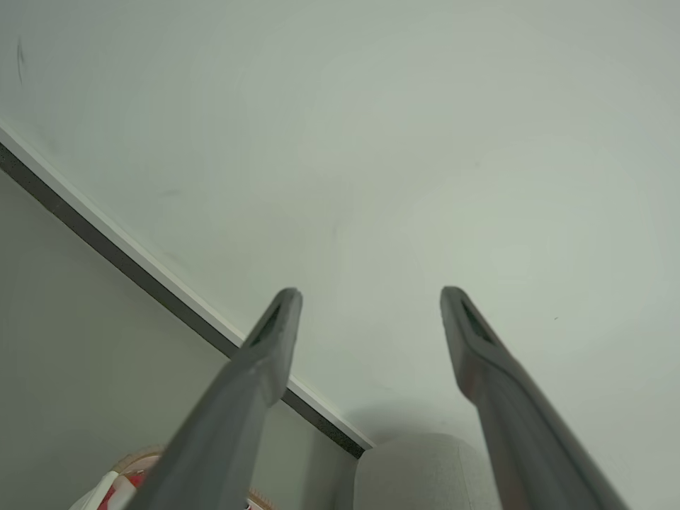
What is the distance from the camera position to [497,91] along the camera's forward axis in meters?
0.475

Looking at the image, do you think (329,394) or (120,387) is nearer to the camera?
(120,387)

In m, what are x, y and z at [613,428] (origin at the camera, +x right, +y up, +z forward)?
(0.685, -0.434, 0.779)

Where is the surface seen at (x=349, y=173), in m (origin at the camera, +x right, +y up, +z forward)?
(0.016, 0.127, 0.545)

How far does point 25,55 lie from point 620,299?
1057mm

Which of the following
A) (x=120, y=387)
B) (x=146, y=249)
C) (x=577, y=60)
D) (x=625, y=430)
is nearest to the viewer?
(x=577, y=60)

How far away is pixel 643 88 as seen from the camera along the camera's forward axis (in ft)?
1.493

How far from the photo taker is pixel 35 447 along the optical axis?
417mm

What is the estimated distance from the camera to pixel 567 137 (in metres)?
0.495

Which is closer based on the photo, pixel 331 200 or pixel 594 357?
pixel 331 200

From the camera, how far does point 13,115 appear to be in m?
0.537

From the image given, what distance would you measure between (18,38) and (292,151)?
0.406 m

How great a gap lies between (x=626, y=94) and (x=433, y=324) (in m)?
0.481

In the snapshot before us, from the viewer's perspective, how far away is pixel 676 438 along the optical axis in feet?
2.565

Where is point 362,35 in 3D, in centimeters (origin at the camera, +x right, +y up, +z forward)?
(3.0, 28.9, 45.8)

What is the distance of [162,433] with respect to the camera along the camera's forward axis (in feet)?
1.797

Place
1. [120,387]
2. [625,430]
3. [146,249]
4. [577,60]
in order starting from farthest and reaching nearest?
[625,430] > [146,249] > [120,387] > [577,60]

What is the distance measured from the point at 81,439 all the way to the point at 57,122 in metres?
0.462

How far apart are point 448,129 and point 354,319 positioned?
0.381 meters

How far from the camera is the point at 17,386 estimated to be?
438 millimetres

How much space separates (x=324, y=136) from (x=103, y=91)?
0.323 meters

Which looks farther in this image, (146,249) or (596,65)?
(146,249)

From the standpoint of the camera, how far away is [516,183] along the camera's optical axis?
53.2cm
